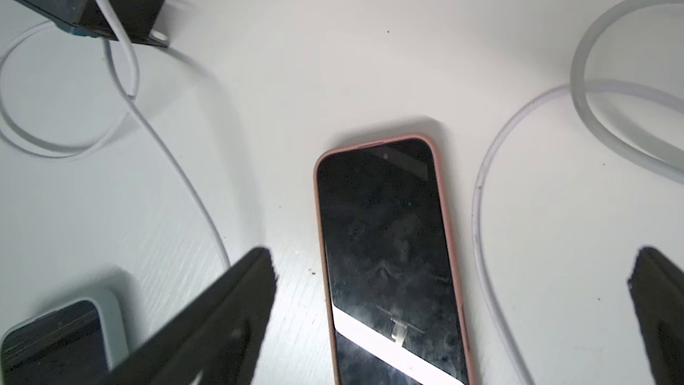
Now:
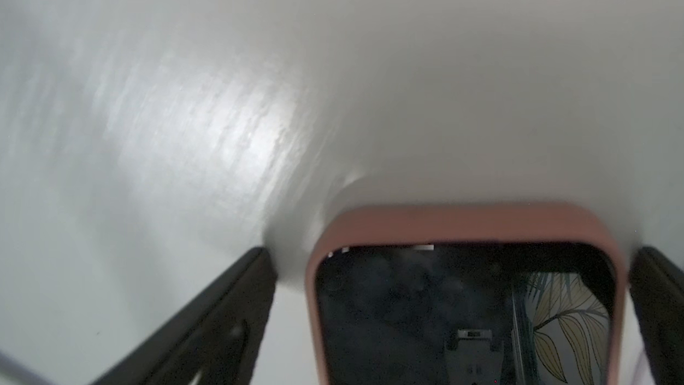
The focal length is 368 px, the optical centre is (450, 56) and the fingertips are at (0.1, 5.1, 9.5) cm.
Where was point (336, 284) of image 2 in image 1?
[325, 173]
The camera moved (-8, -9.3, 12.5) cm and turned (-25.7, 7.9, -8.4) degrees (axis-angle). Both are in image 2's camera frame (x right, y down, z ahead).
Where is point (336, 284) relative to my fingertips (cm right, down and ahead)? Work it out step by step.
Same point in image 1: (325, 173)
Lens distortion: small
With the camera's turn undone = (325, 173) rotated by (25.7, -7.9, 8.4) degrees = (265, -18)
Shift in y = -18 - 284 = -302 px
Pixels from centre = -18 - 56 = -74 px
Depth = (focal length * move down - pixels from centre * move ahead) / shift = (368 * (-9.3) - (-74) * 12.5) / (-302) = (-3422.4 - (-925)) / (-302) = -2497.4 / (-302) = 8.3 cm
Right of the camera ~ -2.6 cm
Down from the camera ~ 4.8 cm
Offset = (right, down, depth) - fingertips = (-2.6, 4.8, 8.3) - (0.1, 5.1, 9.5) = (-2.7, -0.3, -1.2) cm
Between the fingers? maybe
